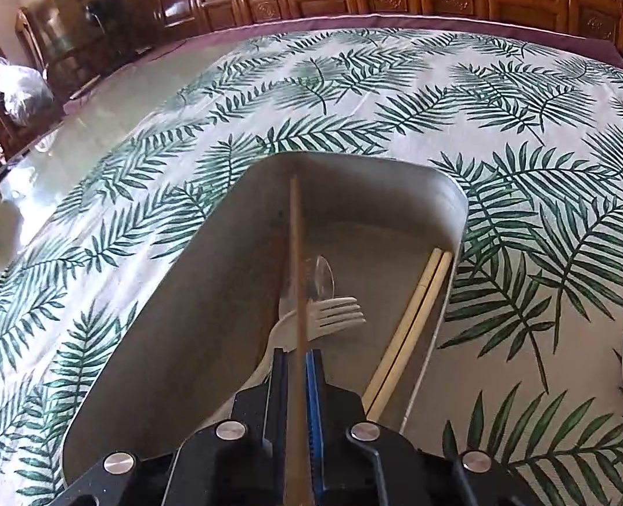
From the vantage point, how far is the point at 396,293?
0.615 ft

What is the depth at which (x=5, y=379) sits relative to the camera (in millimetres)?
201

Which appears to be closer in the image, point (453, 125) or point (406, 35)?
point (453, 125)

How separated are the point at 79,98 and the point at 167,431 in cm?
149.5

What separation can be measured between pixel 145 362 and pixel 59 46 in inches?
76.13

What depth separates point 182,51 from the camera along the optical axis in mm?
1157

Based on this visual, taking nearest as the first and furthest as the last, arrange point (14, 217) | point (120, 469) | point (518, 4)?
1. point (120, 469)
2. point (14, 217)
3. point (518, 4)

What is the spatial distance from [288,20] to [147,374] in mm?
1370

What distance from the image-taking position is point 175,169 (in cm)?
32.4

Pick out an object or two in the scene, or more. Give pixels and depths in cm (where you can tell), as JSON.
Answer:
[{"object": "pale fork", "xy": [332, 317], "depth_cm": 16.6}, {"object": "metal spoon", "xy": [323, 277], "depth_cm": 17.9}, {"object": "single brown chopstick", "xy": [295, 253]}, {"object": "metal tray", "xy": [442, 195], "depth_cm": 16.8}]

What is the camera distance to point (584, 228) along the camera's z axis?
0.187 meters

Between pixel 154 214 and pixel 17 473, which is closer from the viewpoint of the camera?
pixel 17 473

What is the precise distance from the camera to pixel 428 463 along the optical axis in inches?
2.78

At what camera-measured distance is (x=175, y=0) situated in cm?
126.1

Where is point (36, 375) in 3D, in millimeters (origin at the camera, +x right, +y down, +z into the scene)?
(-207, 90, 199)

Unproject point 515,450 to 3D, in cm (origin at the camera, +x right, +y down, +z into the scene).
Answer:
(9.3, 8.6, 12.3)

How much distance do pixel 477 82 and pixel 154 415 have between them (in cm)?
41.7

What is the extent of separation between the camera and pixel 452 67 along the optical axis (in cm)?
36.6
